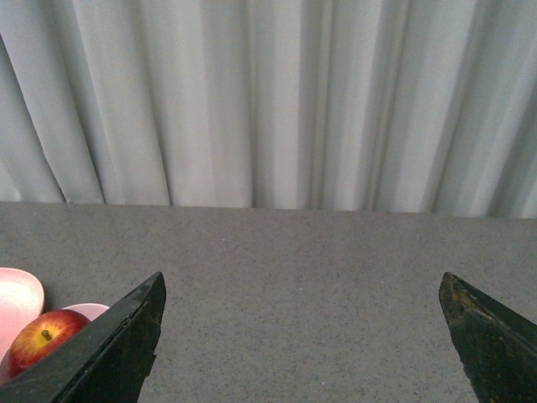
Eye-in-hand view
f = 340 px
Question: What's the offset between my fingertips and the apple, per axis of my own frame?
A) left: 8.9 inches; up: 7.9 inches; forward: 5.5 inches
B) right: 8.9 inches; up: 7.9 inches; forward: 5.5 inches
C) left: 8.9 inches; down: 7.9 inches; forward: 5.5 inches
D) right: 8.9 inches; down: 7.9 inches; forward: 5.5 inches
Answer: C)

